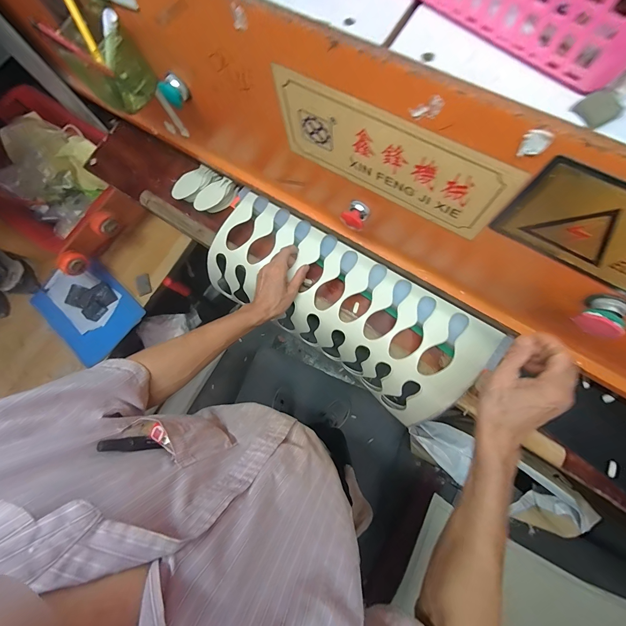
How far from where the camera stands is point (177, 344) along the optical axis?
45.7cm

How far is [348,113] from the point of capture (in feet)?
0.991

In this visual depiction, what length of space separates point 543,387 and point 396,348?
0.817 feet

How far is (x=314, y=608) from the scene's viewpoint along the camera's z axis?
23.4cm

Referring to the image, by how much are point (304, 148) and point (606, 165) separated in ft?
1.008

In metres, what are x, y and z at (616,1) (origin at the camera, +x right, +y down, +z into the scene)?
(0.172, -0.176, 0.169)

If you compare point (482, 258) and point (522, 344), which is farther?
point (482, 258)

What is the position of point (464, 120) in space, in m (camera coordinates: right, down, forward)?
(0.122, -0.155, 0.239)

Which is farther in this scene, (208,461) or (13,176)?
(13,176)

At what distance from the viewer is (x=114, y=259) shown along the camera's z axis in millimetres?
936

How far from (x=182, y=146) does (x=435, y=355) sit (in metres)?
0.667

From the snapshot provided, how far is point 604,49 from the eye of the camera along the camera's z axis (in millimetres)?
190

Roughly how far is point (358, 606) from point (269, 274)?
44.9 centimetres

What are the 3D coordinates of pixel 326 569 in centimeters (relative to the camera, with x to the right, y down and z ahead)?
(1.2, 23.7, 27.5)

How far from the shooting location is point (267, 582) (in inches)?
9.10

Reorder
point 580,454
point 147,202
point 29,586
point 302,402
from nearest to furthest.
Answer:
point 29,586 < point 580,454 < point 147,202 < point 302,402

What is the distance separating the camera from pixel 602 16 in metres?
0.177

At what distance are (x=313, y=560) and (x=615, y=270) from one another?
0.390m

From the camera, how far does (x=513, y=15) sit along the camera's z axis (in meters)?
0.210

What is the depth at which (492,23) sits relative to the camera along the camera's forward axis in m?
0.224

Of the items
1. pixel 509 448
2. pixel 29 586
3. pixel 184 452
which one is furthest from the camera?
pixel 509 448

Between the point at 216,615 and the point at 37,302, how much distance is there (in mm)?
1072

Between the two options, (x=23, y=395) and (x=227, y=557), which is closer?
(x=227, y=557)
